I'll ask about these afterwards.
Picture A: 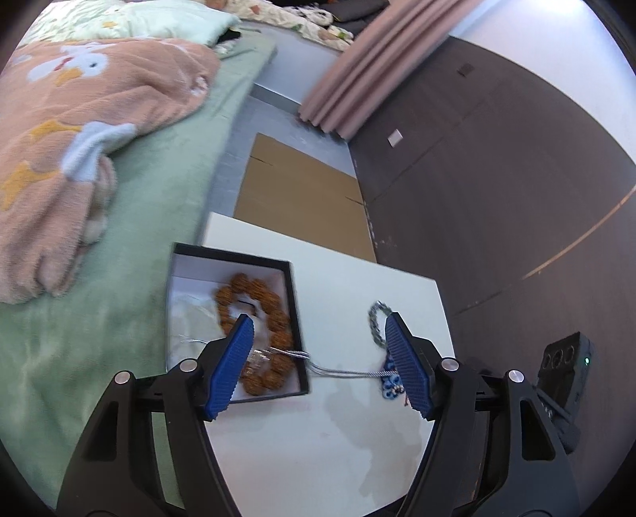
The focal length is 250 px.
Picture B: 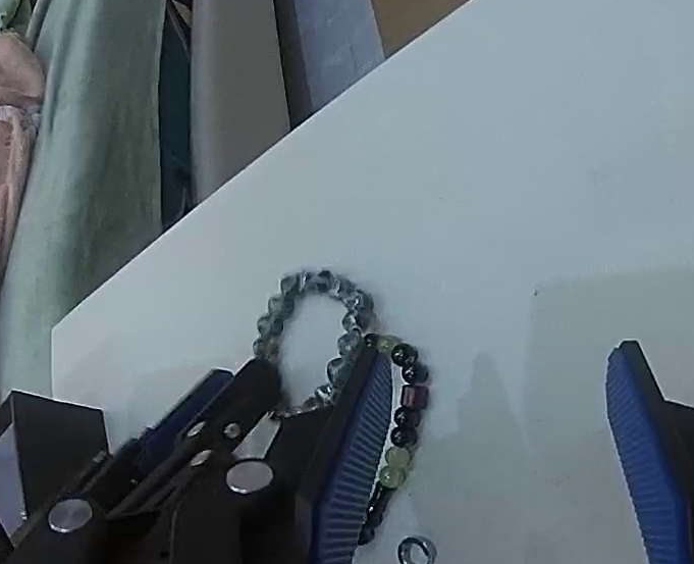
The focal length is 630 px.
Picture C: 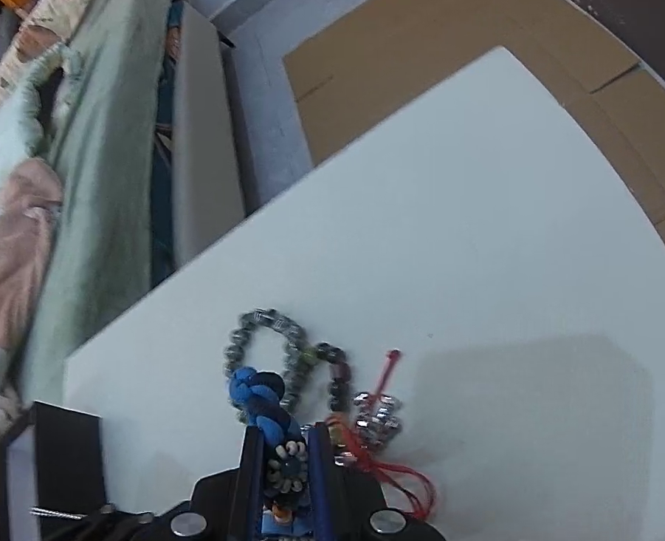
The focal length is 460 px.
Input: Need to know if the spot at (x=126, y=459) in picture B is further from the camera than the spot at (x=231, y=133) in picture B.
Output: No.
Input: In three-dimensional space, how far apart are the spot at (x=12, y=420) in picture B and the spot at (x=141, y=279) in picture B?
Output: approx 118 millimeters
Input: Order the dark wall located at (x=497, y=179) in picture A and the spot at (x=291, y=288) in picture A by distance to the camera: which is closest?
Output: The spot at (x=291, y=288) in picture A is closest.
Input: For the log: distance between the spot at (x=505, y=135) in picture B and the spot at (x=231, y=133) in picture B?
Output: roughly 565 millimeters
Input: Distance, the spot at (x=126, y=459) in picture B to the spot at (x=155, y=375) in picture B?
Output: Approximately 90 millimeters.
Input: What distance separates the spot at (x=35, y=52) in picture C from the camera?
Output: 1327 millimeters from the camera.
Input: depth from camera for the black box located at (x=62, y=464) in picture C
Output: Looks like 256 millimeters.
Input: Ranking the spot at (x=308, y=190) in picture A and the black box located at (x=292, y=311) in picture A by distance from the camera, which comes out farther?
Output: The spot at (x=308, y=190) in picture A is further.
